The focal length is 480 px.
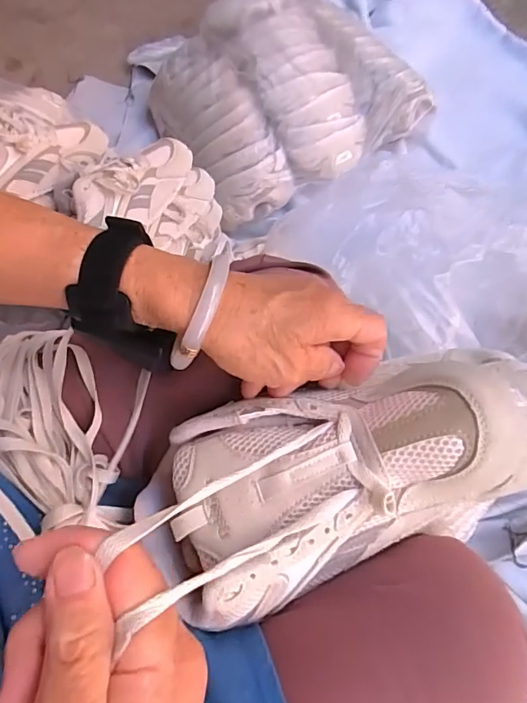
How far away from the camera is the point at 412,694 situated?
26.8 centimetres

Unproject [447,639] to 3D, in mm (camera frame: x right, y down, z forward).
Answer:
(91, 141, 276)

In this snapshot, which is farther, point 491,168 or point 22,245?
point 491,168

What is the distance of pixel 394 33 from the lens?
103.4 centimetres

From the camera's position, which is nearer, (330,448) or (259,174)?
(330,448)

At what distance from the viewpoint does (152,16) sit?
3.314 feet

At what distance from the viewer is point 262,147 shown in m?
0.756

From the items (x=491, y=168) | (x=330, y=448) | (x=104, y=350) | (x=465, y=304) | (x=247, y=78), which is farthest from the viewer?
(x=491, y=168)

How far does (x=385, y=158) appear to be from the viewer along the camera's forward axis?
0.581 metres

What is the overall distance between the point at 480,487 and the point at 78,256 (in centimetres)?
24.2

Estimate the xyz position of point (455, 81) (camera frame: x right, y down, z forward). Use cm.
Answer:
(41.6, -59.7, 101.2)

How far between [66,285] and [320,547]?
191mm

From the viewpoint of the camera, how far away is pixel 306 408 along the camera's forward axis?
0.937ft

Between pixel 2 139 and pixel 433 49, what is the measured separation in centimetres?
99.5

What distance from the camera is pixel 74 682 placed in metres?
0.159

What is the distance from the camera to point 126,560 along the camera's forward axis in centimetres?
18.1

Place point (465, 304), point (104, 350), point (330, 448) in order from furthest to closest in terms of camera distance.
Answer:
point (465, 304), point (104, 350), point (330, 448)

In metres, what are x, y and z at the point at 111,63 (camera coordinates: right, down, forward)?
(-0.350, -0.666, 0.978)

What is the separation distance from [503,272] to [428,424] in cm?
41.0

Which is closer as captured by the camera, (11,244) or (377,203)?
(11,244)

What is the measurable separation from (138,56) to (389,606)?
3.644ft

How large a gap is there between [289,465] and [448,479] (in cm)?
8.1

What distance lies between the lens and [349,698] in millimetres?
271
